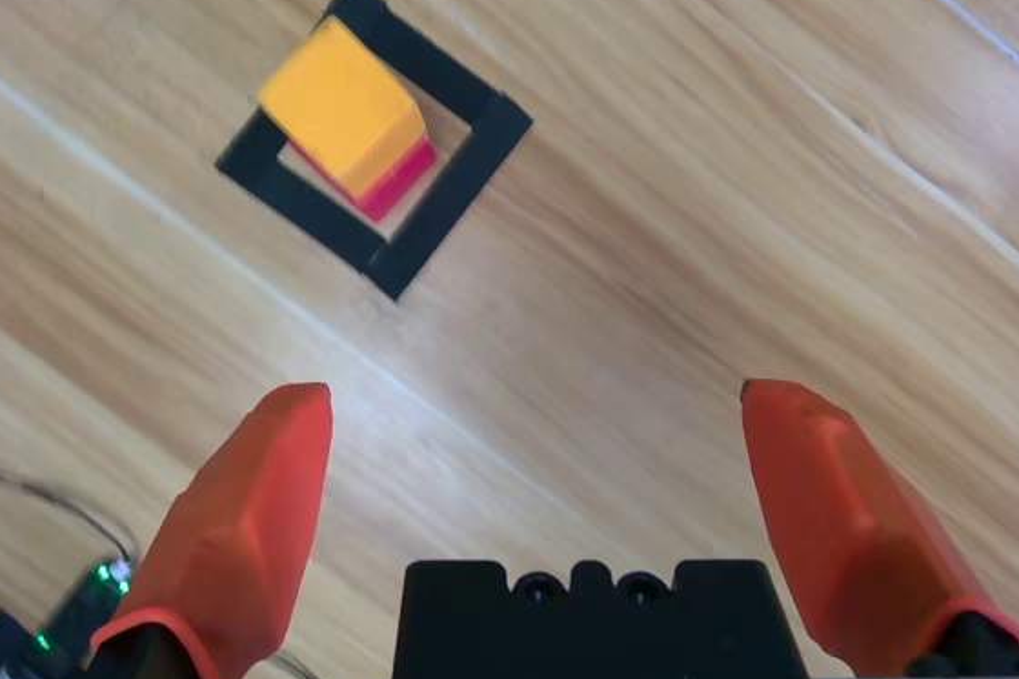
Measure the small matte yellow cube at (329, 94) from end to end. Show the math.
True size ≈ 5.1 cm
Edges: (291, 56), (398, 163)
Apparent size = √((398 - 291)² + (163 - 56)²) = 151 px
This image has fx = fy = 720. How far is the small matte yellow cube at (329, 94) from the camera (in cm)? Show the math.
Distance = focal length × true size / apparent size = 720 × 5.1 / 151 = 24.3 cm
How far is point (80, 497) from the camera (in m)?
0.328
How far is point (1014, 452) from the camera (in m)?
0.331
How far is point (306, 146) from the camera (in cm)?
24.0
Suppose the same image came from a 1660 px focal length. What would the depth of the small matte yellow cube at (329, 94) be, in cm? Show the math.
Distance = focal length × true size / apparent size = 1660 × 5.1 / 151 = 56.1 cm
